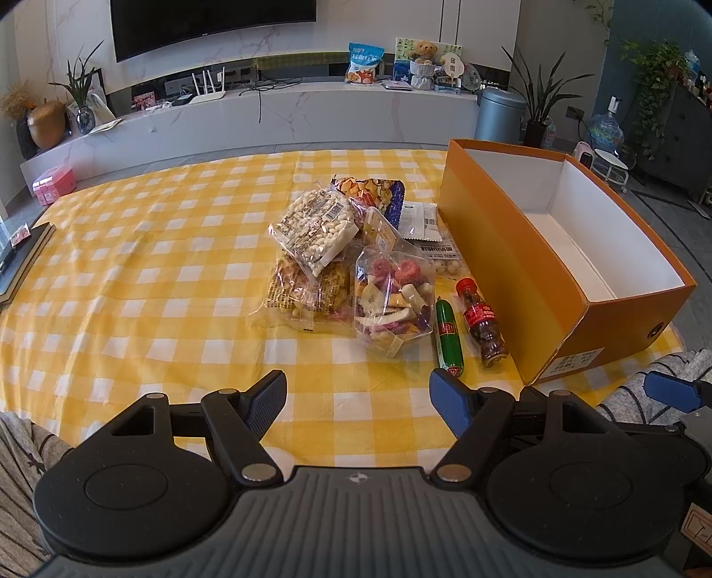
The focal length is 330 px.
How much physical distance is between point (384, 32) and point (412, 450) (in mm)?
1946

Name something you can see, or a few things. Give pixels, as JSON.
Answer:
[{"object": "snack packets", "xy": [351, 262]}]

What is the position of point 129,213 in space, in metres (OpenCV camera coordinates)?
(-0.394, -0.145, 0.463)

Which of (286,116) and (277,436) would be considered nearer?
(277,436)

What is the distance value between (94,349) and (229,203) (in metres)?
0.294

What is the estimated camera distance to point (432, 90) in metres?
1.526

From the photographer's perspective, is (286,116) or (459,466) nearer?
(459,466)

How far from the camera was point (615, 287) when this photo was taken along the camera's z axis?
33.7 cm

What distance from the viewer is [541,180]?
1.408 ft

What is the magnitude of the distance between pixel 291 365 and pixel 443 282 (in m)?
0.187

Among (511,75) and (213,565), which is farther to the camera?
(511,75)

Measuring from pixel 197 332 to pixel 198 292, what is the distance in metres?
0.057

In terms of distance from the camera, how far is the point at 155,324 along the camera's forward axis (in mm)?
310

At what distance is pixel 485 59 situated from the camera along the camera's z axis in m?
1.489

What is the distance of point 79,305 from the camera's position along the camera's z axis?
1.053 ft

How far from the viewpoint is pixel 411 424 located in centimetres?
25.0

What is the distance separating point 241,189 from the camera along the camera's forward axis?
49.7 cm

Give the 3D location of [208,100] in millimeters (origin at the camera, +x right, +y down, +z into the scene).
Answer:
(-781, -1033, 1390)
